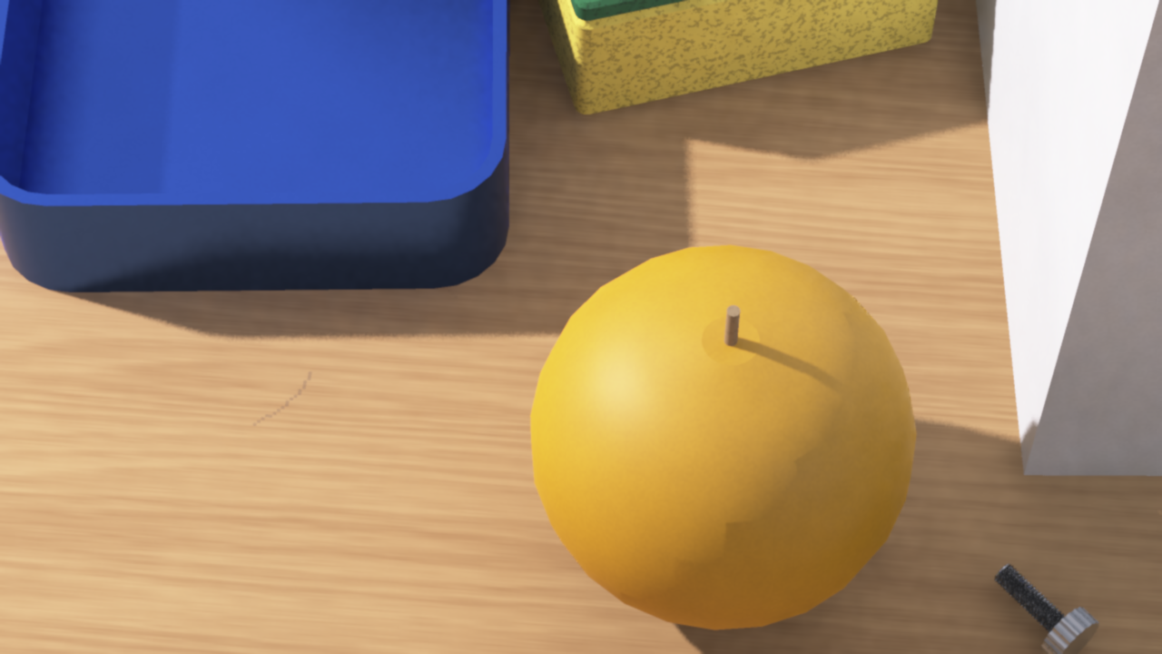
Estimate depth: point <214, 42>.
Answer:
62.2 centimeters.
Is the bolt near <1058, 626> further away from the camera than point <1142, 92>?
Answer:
Yes.
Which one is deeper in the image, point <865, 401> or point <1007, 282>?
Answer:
Point <1007, 282>.
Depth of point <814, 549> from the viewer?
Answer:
49.8 centimeters.
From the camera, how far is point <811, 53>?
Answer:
61.5 centimeters.
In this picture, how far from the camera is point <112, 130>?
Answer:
60.8 centimeters.
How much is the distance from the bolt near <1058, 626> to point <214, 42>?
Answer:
24.1 centimeters.
